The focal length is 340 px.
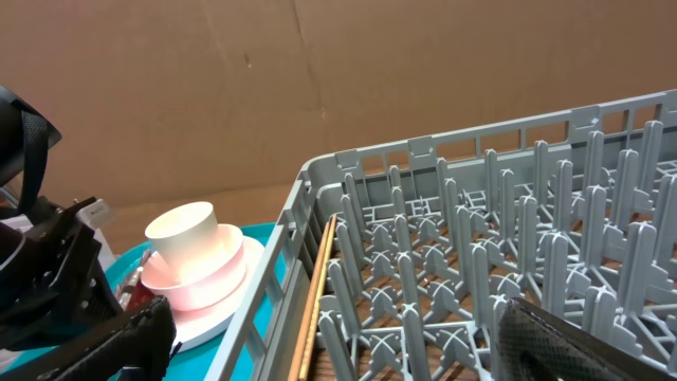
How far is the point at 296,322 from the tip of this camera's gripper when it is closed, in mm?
223

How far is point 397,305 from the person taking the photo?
327mm

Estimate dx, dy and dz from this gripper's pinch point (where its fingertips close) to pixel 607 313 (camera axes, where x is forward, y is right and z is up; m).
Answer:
(0.122, 0.174, -0.045)

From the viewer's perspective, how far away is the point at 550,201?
400 millimetres

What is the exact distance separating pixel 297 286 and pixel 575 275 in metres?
0.239

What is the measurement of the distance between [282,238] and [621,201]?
32.5 cm

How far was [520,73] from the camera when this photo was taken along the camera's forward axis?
514 mm

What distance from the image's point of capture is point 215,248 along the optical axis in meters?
0.396

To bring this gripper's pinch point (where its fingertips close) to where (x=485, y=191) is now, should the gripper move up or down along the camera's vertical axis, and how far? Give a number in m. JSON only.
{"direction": "up", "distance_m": 0.033}

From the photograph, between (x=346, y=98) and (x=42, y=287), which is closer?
(x=42, y=287)

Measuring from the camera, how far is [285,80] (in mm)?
579

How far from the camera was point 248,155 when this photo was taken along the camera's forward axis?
2.162 ft

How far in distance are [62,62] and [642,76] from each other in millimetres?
966

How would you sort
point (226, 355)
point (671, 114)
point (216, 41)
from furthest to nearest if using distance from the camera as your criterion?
point (216, 41), point (671, 114), point (226, 355)

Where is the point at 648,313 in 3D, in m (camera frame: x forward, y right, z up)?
(0.247, 0.228, -0.091)

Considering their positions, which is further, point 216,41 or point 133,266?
point 216,41

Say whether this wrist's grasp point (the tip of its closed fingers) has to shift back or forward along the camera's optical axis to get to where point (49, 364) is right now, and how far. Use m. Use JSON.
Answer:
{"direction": "back", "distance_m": 0.036}

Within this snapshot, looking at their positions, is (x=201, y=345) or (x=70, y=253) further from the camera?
(x=201, y=345)

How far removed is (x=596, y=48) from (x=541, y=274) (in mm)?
378

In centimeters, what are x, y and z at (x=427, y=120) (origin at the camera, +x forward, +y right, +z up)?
(57.0, 15.3, 11.5)

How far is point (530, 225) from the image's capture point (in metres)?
0.292

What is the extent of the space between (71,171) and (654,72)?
1087 mm

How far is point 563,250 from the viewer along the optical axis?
0.787ft

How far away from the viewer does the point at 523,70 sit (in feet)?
1.679

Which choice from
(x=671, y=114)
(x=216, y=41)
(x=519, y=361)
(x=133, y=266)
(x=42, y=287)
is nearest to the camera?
(x=519, y=361)

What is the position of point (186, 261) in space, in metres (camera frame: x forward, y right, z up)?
(0.380, -0.165, -0.081)

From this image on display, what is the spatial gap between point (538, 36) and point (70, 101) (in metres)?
0.838
